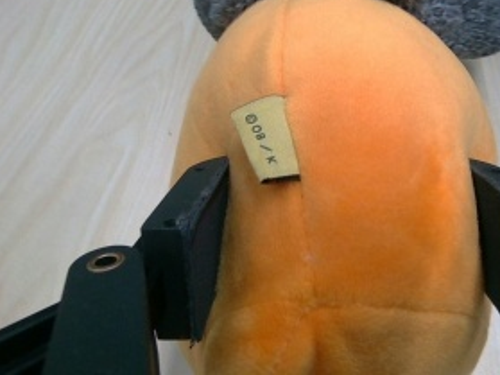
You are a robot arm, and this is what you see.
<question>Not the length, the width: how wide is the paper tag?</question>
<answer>About 10 millimeters</answer>
